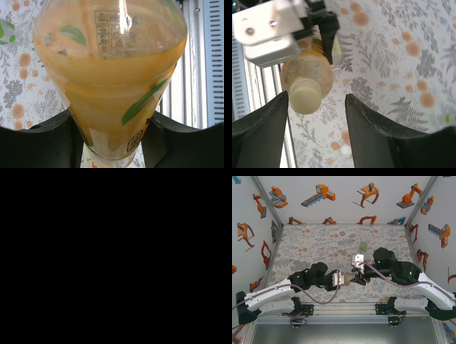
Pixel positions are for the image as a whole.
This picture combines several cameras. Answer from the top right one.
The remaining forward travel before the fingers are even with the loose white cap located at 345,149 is 62 mm.
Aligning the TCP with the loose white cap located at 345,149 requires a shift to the right.
